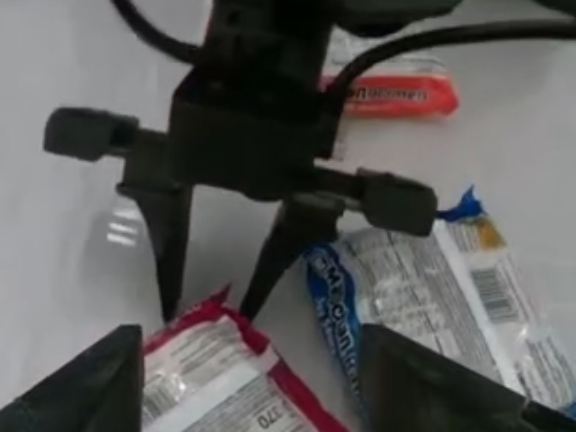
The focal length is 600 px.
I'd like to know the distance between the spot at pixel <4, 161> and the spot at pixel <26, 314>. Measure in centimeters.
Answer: Somewhere around 10.3 centimeters.
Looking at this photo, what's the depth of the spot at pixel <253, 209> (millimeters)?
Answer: It's 353 millimeters away.
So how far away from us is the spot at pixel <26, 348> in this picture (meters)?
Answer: About 0.283 meters from the camera.
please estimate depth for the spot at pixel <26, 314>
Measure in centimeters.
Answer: I'd estimate 29.2 centimeters.
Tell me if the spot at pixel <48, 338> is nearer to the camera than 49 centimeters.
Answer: Yep
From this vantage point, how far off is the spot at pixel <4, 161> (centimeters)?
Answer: It's roughly 34.0 centimeters from the lens.
